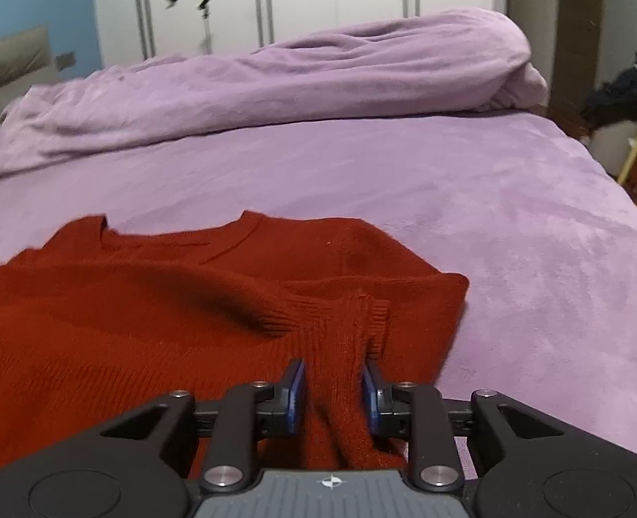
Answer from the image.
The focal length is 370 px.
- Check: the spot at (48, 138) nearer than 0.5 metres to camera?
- No.
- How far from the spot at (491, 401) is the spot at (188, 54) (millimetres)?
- 2355 millimetres.
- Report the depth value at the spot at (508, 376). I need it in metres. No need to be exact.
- 0.17 metres.
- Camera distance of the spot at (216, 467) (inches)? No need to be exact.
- 2 inches.
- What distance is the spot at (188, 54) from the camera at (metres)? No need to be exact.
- 1.87 metres.
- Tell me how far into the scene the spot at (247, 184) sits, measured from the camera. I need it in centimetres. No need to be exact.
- 41 centimetres.
